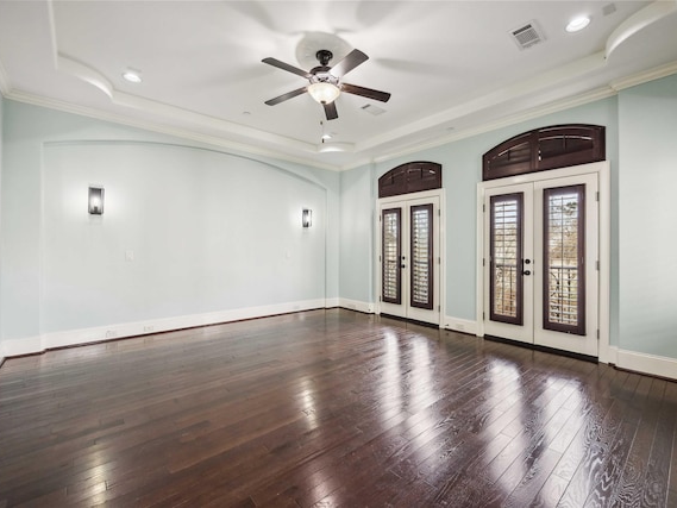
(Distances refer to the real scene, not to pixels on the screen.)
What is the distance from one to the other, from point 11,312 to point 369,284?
17.9 feet

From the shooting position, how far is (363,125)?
543cm

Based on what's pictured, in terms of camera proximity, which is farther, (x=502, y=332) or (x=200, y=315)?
(x=200, y=315)

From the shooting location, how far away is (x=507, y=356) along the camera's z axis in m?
4.13

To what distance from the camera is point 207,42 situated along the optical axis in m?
3.24

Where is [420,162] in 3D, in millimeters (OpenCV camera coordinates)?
(1517, -1686, 5907)

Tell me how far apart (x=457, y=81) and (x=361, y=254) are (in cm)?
386

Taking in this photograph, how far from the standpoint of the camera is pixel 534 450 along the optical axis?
217 centimetres

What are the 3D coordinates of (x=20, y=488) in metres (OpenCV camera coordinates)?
(-1.80, 1.33, 1.86)

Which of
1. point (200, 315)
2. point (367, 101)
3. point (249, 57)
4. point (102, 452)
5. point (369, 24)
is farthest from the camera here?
point (200, 315)

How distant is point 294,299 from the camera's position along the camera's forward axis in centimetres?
690

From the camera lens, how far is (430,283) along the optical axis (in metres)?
5.74

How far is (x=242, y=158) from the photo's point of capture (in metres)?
6.08

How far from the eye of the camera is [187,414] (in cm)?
270

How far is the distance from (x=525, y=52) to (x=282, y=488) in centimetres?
443

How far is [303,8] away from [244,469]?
354 centimetres

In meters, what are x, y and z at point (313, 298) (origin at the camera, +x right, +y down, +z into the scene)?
(-0.55, 0.98, 7.21)

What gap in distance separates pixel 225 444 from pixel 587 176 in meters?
4.80

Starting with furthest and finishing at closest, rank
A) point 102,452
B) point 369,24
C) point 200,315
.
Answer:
point 200,315
point 369,24
point 102,452

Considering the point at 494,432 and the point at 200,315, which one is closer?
the point at 494,432

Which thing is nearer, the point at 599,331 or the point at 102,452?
the point at 102,452

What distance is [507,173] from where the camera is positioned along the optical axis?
15.4ft

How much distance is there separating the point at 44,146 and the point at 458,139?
19.6 feet
